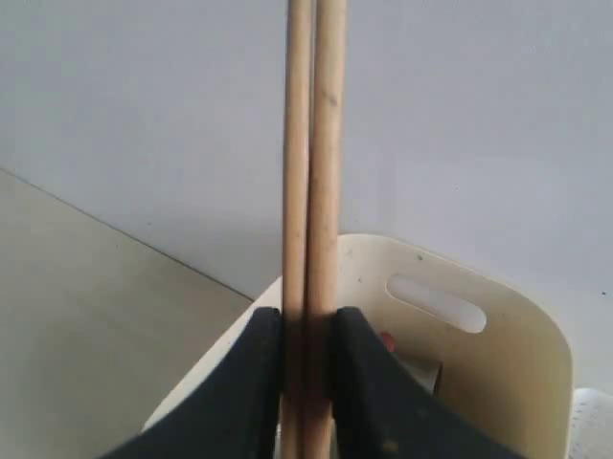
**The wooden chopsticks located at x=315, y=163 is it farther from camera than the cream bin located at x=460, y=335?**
no

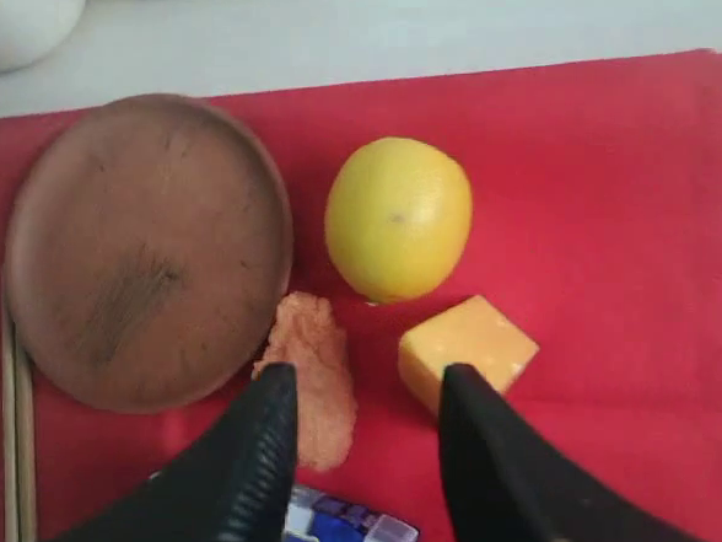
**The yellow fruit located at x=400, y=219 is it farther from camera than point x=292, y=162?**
no

